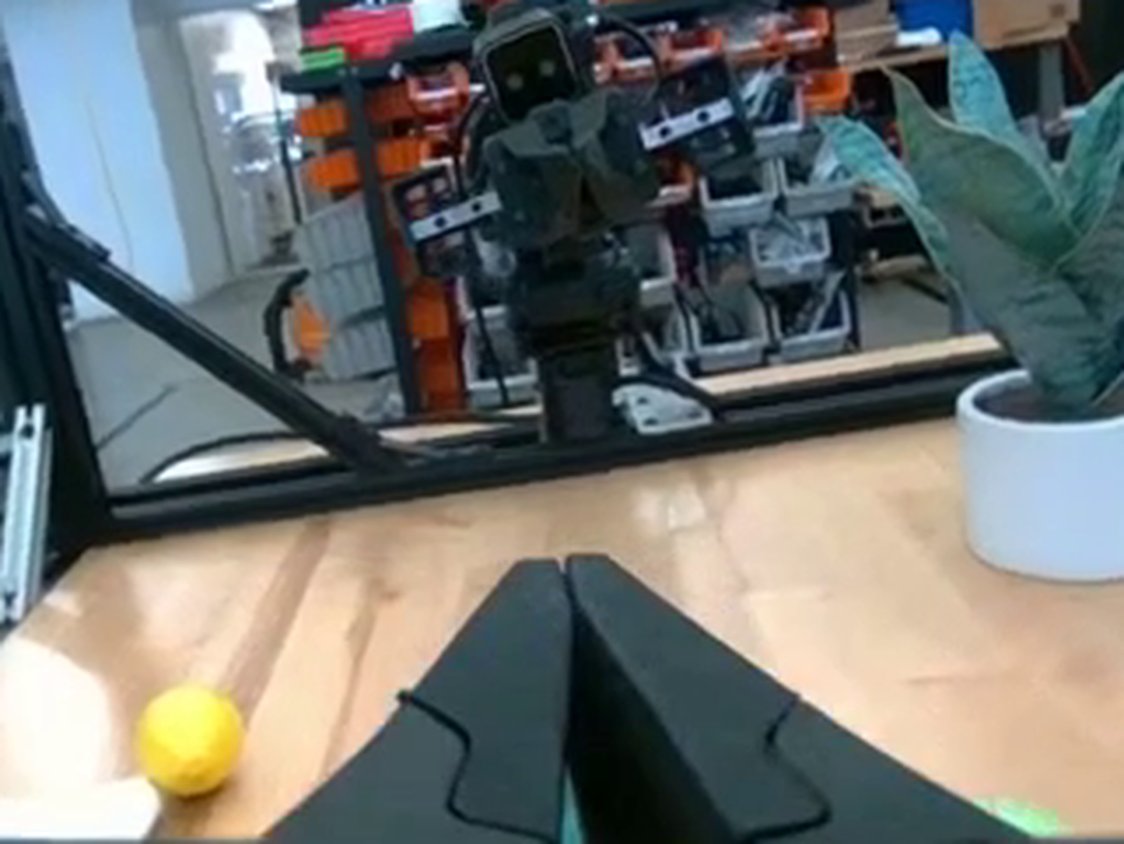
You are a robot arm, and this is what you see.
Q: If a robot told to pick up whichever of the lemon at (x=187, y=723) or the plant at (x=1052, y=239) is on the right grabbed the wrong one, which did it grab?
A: the lemon
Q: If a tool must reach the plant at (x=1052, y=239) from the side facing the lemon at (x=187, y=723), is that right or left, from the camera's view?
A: left
